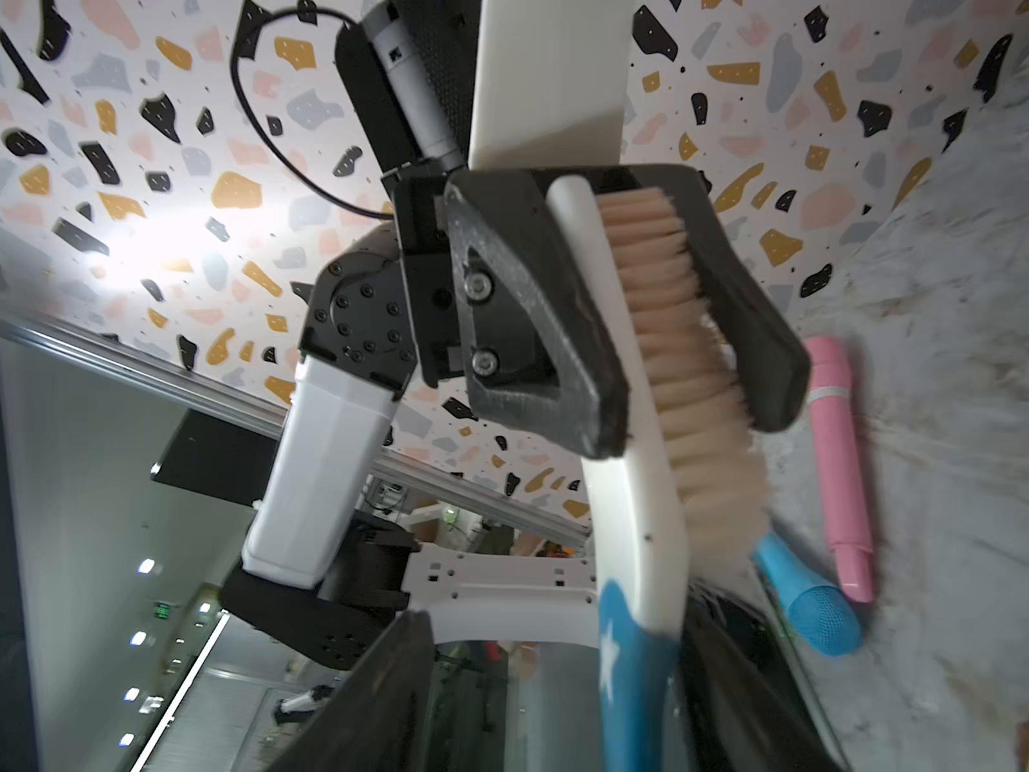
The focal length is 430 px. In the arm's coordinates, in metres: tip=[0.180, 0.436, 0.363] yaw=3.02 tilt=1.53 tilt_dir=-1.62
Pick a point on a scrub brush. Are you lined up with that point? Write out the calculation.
Scrub brush: at (633, 468)
Spot straight below the gripper: right of the image
Gap right in the image ~ 0.044 m, ignoring height (the point only appears left of the landing spot because of the viewpoint)
Gap up in the image ~ 0.001 m
Image right, in the arm's axes = (cos(yaw), sin(yaw)) = (cos(3.02), sin(3.02)) = (-0.993, 0.121)
Image up, in the arm's axes = (-sin(yaw), cos(yaw)) = (-0.121, -0.993)
Move = gap right * image right + gap up * image up = 0.044 * (-0.993, 0.121) + 0.001 * (-0.121, -0.993) = (-0.044, 0.004) m
Goal = tip + move = (0.180, 0.436) + (-0.044, 0.004) = (0.136, 0.440) m
Length of the move = sqrt((-0.044)**2 + 0.004**2) = 0.044 m
Lined up (within 0.02 m)? 0.044 >= 0.02, so no
